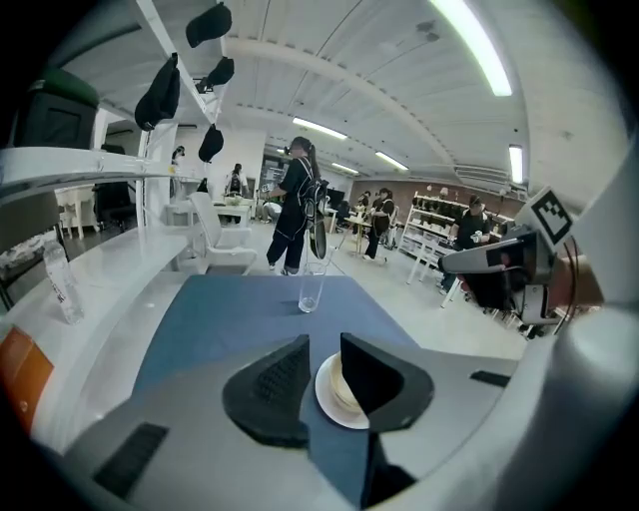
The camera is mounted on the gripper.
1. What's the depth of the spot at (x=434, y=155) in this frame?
2.75 m
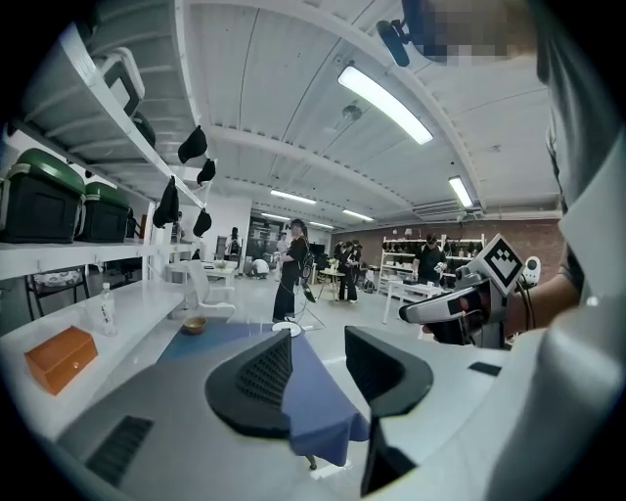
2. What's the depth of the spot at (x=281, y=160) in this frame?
2.70 m
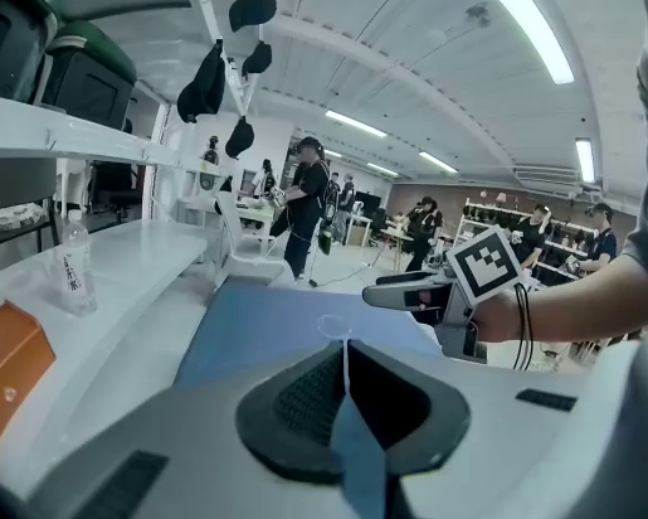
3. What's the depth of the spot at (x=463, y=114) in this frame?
1.93 m
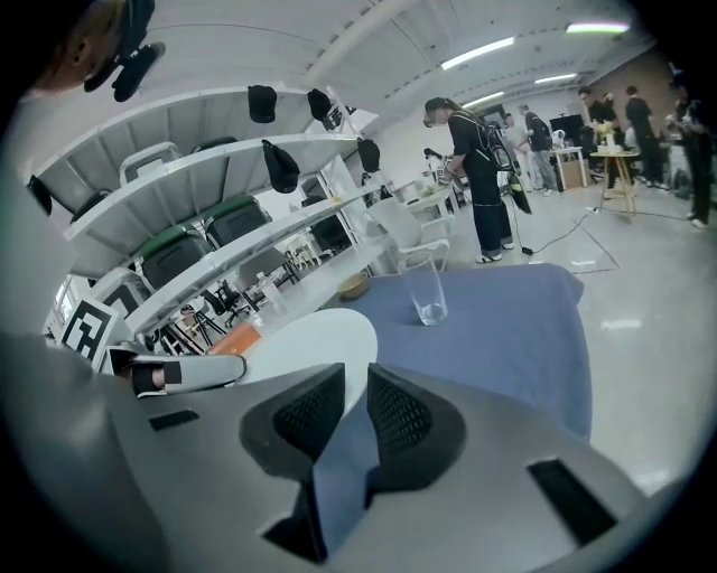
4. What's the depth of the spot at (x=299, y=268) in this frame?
4.49 m
